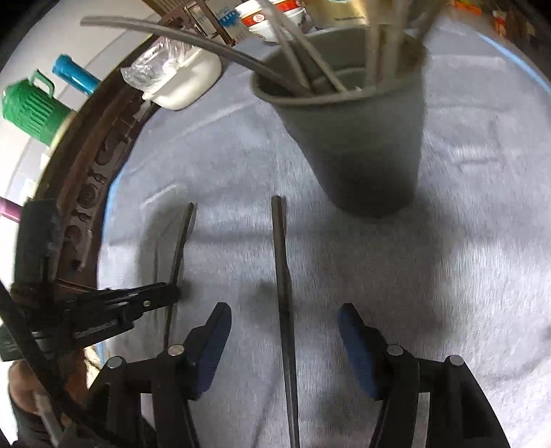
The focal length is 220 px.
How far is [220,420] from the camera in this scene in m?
0.135

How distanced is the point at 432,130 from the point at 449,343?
0.171 meters

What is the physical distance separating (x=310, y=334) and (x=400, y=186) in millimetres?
113

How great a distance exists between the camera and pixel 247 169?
22.4 centimetres

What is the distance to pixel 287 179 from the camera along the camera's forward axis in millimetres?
195

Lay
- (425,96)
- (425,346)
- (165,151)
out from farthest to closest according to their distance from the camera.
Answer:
1. (165,151)
2. (425,96)
3. (425,346)

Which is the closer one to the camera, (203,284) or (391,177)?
(391,177)

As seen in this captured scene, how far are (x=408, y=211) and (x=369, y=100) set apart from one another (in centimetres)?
9.9

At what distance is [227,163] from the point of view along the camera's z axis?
0.243 meters

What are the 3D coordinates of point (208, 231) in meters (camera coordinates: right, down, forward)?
(-0.067, 0.006, 0.216)

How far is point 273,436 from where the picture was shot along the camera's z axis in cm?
11.3

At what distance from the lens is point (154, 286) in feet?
0.584

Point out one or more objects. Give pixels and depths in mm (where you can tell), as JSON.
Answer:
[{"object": "green jug", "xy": [32, 108]}, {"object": "dark grey utensil holder", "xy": [354, 145], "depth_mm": 87}]

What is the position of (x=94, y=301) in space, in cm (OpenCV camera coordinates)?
(-12.3, 4.8, 10.6)

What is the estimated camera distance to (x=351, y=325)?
0.090 metres

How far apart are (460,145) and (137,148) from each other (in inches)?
23.51

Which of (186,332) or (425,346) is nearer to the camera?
(425,346)

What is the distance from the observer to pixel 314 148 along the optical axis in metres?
0.099
